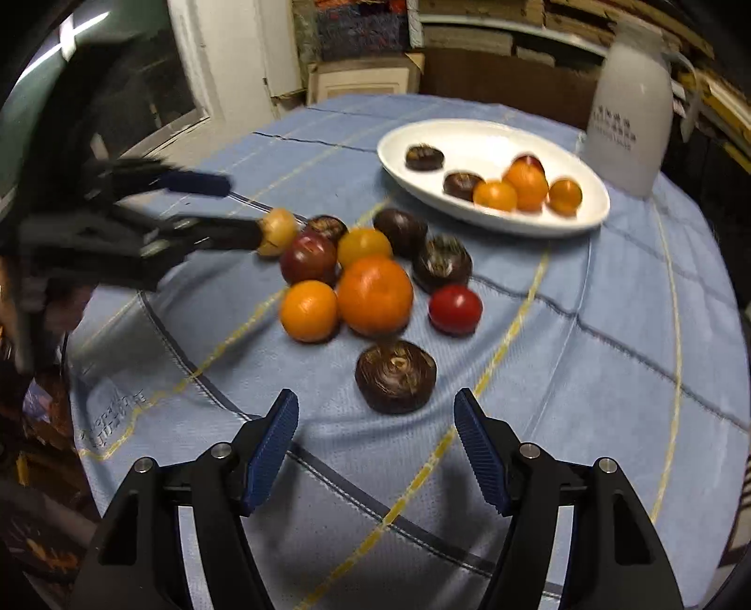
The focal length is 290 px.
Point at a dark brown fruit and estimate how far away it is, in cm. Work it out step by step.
Position in the image: (395, 383)
Endpoints: (355, 376), (436, 376)
Size in the image = 436 - 355 = 81 px
Physical size ≈ 4.1 cm
Depth = focal length × physical size / size in the image = 290 × 4.1 / 81 = 14.7 cm
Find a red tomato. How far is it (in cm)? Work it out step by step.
Position in the image: (454, 308)
Endpoints: (428, 311), (482, 311)
Size in the image = 482 - 428 = 54 px
Physical size ≈ 3.2 cm
Depth = focal length × physical size / size in the image = 290 × 3.2 / 54 = 17.2 cm
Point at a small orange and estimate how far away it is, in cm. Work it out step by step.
Position in the image: (309, 310)
Endpoints: (308, 280), (308, 343)
Size in the image = 343 - 280 = 63 px
Physical size ≈ 3.7 cm
Depth = focal length × physical size / size in the image = 290 × 3.7 / 63 = 17.0 cm
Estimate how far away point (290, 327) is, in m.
0.16
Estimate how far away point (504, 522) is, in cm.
10.6
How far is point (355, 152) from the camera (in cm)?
35.0
